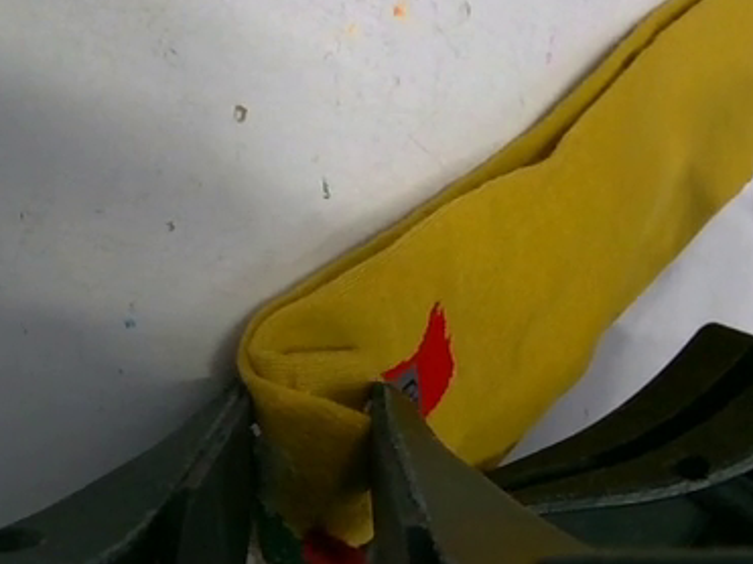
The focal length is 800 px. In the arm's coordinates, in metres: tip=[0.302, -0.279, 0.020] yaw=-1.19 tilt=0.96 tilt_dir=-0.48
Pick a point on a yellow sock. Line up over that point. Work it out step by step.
Yellow sock: at (477, 305)
Going straight down, the gripper lands at: (310, 395)
Gap right in the image ≈ 0.054 m
Gap up in the image ≈ 0.005 m
Image right, in the arm's axes = (cos(yaw), sin(yaw)) = (cos(-1.19), sin(-1.19)) = (0.372, -0.928)
Image up, in the arm's axes = (-sin(yaw), cos(yaw)) = (0.928, 0.372)
Move = gap right × image right + gap up × image up = 0.054 × (0.372, -0.928) + 0.005 × (0.928, 0.372) = (0.025, -0.048) m
New position = tip + move = (0.302, -0.279) + (0.025, -0.048) = (0.327, -0.327) m
Distance to move = √(0.025² + (-0.048)²) = 0.054 m
Lined up already (within 0.02 m)? 0.054 ≥ 0.02, so no
